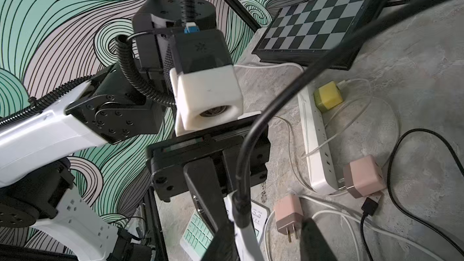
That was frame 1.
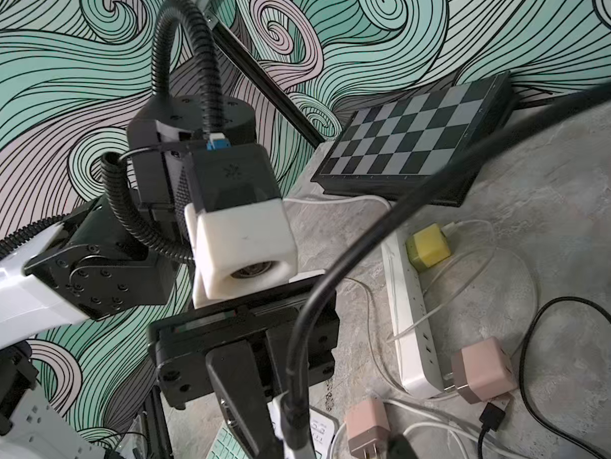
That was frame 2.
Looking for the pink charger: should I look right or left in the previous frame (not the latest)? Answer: right
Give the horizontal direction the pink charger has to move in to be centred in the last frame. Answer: left
